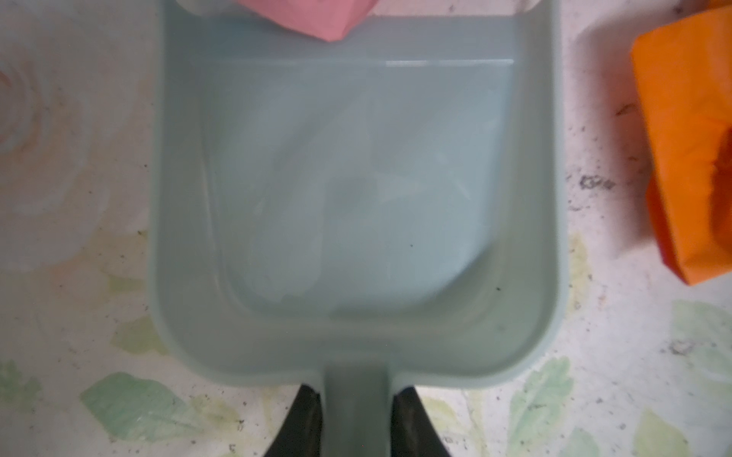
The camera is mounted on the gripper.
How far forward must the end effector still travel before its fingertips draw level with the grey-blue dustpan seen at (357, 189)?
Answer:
Roughly 29 mm.
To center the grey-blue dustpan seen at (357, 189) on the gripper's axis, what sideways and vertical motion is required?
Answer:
Right 1 mm, up 54 mm.
